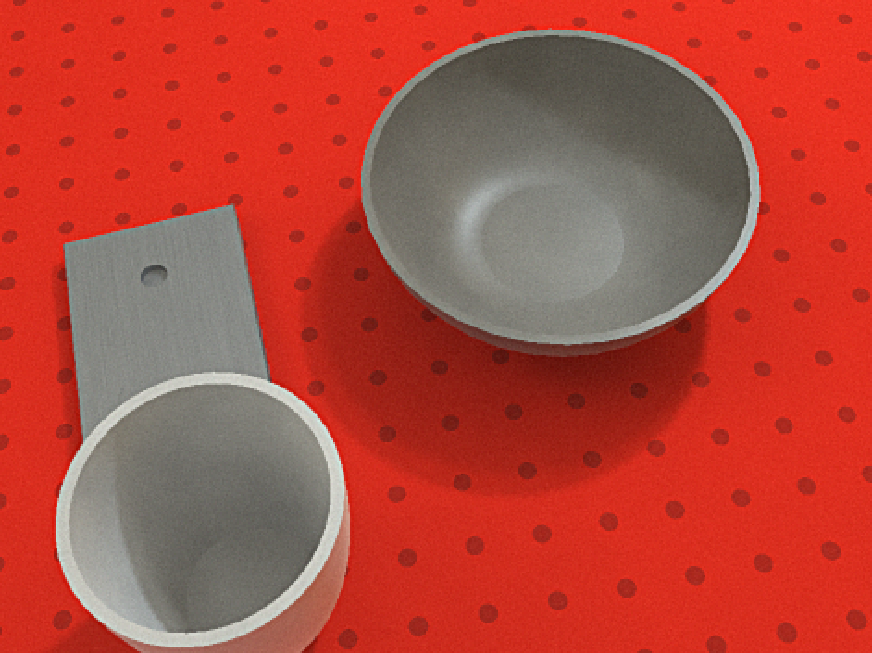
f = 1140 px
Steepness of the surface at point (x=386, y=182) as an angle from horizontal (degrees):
69
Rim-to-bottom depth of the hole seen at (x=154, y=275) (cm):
0.3
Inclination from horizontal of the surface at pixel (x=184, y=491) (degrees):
78
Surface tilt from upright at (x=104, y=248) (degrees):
90
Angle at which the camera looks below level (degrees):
60
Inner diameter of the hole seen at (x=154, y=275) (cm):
0.9
